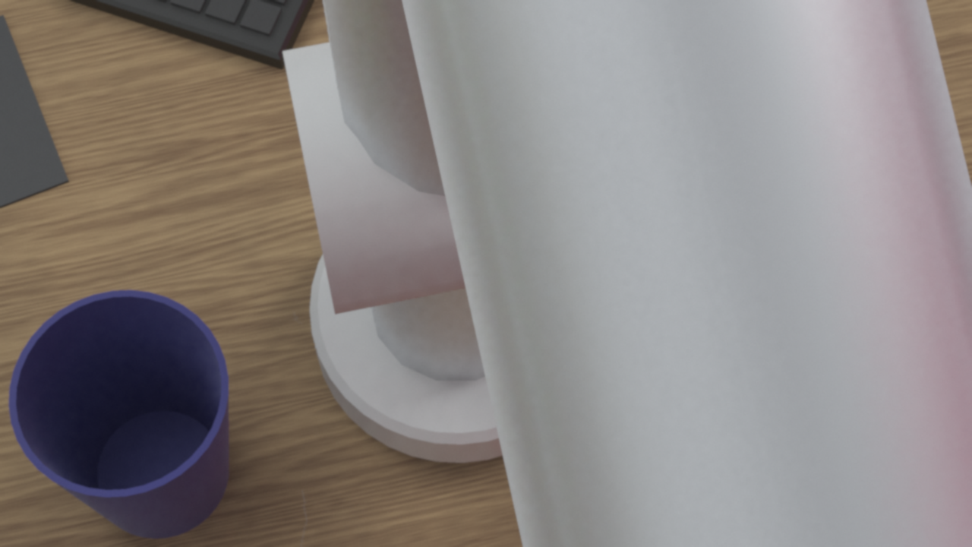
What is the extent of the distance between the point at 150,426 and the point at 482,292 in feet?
2.099

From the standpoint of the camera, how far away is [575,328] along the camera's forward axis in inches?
10.93

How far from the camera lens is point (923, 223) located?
27.7cm

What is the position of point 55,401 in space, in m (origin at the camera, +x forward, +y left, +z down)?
(0.849, 0.186, 0.055)

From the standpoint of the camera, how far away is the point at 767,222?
269mm

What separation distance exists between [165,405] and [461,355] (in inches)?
5.87

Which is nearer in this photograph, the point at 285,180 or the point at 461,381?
the point at 461,381

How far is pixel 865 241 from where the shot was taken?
27.1 centimetres

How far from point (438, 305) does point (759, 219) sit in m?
0.540

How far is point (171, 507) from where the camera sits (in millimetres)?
837

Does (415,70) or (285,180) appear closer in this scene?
(415,70)

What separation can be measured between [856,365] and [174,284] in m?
0.707

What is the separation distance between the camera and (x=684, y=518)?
0.269 meters

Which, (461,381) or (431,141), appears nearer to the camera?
(431,141)

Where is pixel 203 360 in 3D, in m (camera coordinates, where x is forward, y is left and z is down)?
(0.844, 0.122, 0.037)

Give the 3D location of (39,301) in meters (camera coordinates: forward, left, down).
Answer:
(0.943, 0.215, 0.014)

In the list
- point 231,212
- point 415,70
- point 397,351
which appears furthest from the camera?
point 231,212

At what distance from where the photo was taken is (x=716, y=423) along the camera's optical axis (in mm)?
268

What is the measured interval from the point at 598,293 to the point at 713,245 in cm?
1.8

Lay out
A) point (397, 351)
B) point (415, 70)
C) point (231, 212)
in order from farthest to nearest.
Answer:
1. point (231, 212)
2. point (397, 351)
3. point (415, 70)

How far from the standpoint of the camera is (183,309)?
0.821 m

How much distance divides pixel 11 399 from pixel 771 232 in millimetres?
588

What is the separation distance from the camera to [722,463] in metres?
0.268
